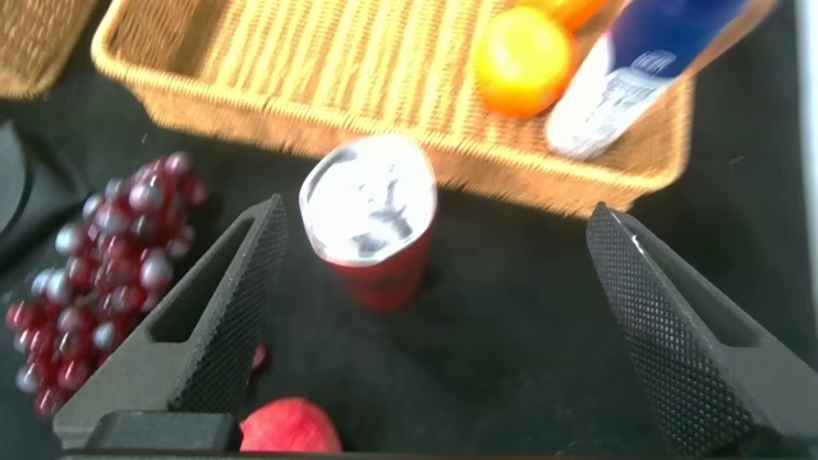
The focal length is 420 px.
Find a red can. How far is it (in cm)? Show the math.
Location: (367, 198)
Edge pixels: (313, 246), (436, 204)
Apparent span = √((436 − 313)² + (246 − 204)²) = 130 px
True span ≈ 5.2 cm
Depth = focal length × true span / apparent span = 420 × 5.2 / 130 = 16.8 cm
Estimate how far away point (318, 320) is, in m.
0.294
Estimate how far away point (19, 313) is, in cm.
25.1
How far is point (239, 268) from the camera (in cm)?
9.3
